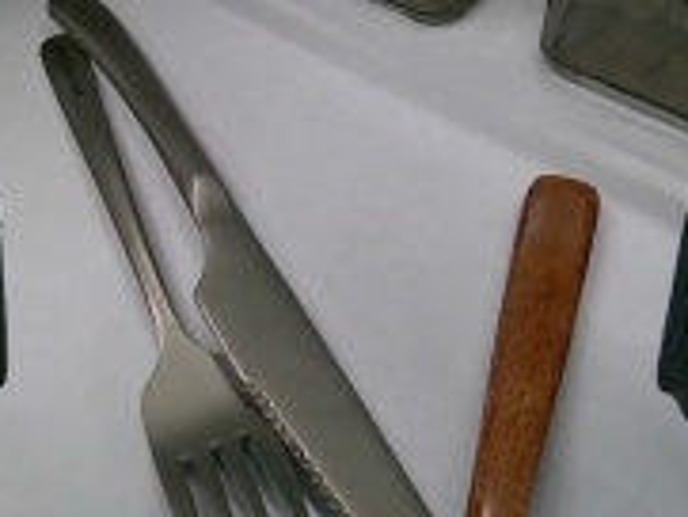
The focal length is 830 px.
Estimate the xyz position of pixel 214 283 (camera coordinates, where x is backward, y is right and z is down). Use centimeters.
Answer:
(-18.4, -2.9, 0.5)

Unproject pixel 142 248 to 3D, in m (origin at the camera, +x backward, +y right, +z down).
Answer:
(-0.194, -0.048, -0.002)

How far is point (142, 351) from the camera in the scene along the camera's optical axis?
0.588ft

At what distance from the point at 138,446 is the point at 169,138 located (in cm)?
8.6

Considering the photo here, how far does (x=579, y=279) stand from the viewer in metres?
0.180

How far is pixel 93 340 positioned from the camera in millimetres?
181

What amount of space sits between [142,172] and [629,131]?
0.124 m

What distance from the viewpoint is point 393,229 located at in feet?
0.645

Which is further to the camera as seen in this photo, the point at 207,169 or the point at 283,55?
the point at 283,55

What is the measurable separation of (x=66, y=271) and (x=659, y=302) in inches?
5.22

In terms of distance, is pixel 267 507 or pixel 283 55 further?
pixel 283 55

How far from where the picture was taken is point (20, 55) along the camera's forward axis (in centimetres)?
25.2

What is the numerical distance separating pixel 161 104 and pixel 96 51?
3.6cm

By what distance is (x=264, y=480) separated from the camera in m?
0.160

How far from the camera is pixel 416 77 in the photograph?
23.1 centimetres

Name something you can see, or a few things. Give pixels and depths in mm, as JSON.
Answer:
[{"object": "steel fork", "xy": [157, 340], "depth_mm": 181}, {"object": "wooden handle", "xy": [526, 374], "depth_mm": 164}, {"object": "steel knife", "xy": [294, 374], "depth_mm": 169}]

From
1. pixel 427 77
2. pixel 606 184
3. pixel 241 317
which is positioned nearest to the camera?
pixel 241 317

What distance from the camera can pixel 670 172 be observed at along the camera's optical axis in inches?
8.02
